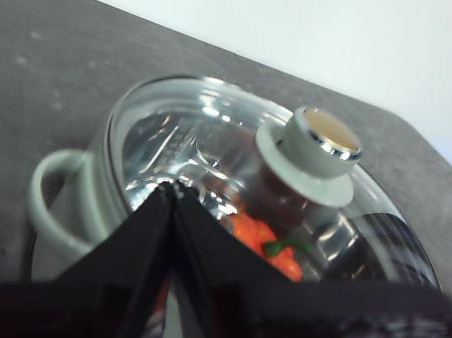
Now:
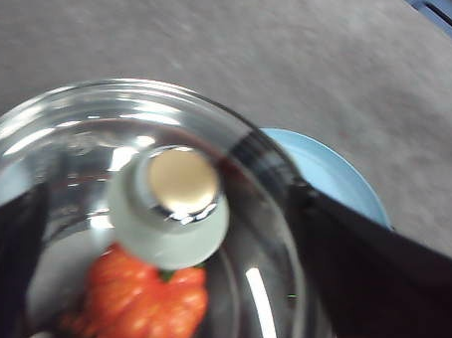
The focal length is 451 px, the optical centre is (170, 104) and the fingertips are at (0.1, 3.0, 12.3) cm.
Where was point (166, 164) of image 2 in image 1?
[318, 117]
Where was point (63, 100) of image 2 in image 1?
[213, 88]
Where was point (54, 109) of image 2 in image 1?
[206, 90]
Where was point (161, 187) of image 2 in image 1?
[315, 125]
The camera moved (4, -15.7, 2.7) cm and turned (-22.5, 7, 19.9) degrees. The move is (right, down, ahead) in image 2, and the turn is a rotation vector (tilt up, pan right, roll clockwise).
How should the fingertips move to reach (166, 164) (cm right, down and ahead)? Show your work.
Same point in image 1: (318, 117)
Lens distortion: small
With the camera's turn undone = (318, 117) rotated by (22.5, -7, -19.9) degrees = (233, -108)
Parallax in y = -108 − 164 = -272 px
Pixels from centre = -108 − 104 = -212 px
Depth = (focal length × move down − pixels from centre × move ahead) / parallax = (451 × (-15.7) − (-212) × 2.7) / (-272) = (-7080.7 − (-572.4)) / (-272) = -6508.3 / (-272) = 23.9 cm
Right of the camera = (x − centre x) × depth / focal length = (166 − 170) × 23.9 / 451 = -0.2 cm
Down from the camera = (y − centre y) × depth / focal length = (164 − 104) × 23.9 / 451 = 3.2 cm
Offset = (right, down, depth) − fingertips = (-0.2, 3.2, 23.9) − (0.1, 3.0, 12.3) = (-0.3, 0.2, 11.6) cm
Between the fingers? no
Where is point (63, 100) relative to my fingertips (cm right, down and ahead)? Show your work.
Same point in image 1: (213, 88)
Lens distortion: small
With the camera's turn undone = (213, 88) rotated by (22.5, -7, -19.9) degrees = (118, -103)
Parallax in y = -103 − 100 = -203 px
Pixels from centre = -103 − 104 = -207 px
Depth = (focal length × move down − pixels from centre × move ahead) / parallax = (451 × (-15.7) − (-207) × 2.7) / (-203) = (-7080.7 − (-558.9)) / (-203) = -6521.8 / (-203) = 32.1 cm
Right of the camera = (x − centre x) × depth / focal length = (63 − 170) × 32.1 / 451 = -7.6 cm
Down from the camera = (y − centre y) × depth / focal length = (100 − 104) × 32.1 / 451 = -0.3 cm
Offset = (right, down, depth) − fingertips = (-7.6, -0.3, 32.1) − (0.1, 3.0, 12.3) = (-7.7, -3.3, 19.8) cm
Between the fingers? no
